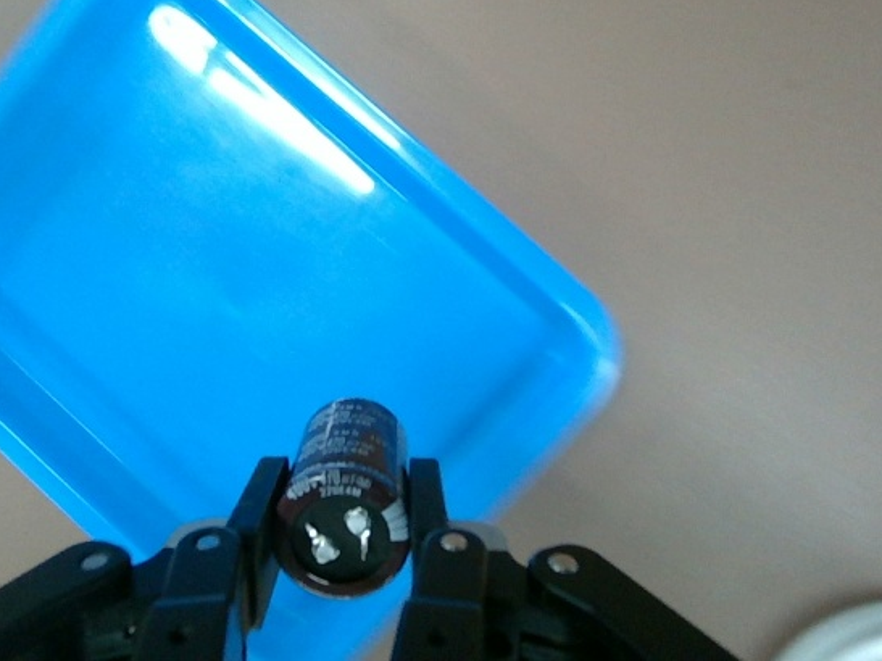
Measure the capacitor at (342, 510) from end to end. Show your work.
Real span: about 4.8 cm
Edge pixels: (342, 400), (342, 595)
Span in pixels = 595 - 400 = 195 px
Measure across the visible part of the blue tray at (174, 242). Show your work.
Real span: about 26.3 cm
Edge pixels: (61, 506), (394, 123)
Span in pixels = sqrt((394 - 61)^2 + (506 - 123)^2) = 508 px
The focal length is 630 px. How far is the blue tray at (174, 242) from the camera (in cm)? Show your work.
Depth = focal length * real span / span in pixels = 630 * 26.3 / 508 = 32.6 cm
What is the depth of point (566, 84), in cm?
32.1
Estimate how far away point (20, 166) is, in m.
0.348
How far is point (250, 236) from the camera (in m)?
0.339
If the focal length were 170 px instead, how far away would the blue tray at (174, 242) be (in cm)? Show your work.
Depth = focal length * real span / span in pixels = 170 * 26.3 / 508 = 8.8 cm
